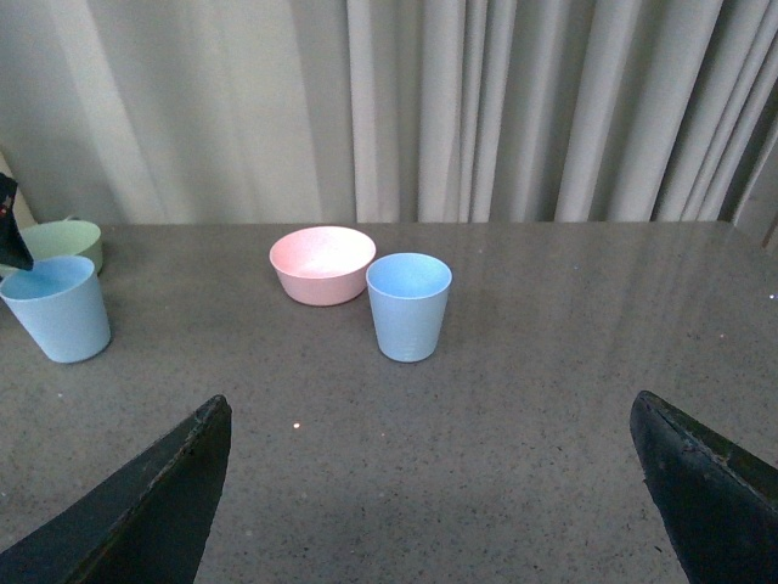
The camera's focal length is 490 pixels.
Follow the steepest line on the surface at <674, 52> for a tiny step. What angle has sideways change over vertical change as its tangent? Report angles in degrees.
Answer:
6
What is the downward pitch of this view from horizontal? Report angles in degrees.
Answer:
33
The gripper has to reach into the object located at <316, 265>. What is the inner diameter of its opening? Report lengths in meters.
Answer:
0.113
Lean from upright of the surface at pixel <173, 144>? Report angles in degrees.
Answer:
6
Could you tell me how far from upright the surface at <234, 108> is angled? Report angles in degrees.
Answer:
6
